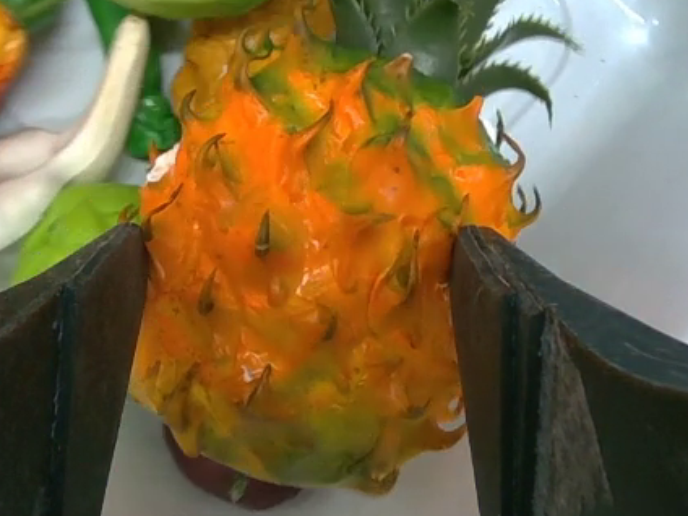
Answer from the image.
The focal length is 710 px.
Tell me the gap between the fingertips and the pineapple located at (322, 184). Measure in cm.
1.9
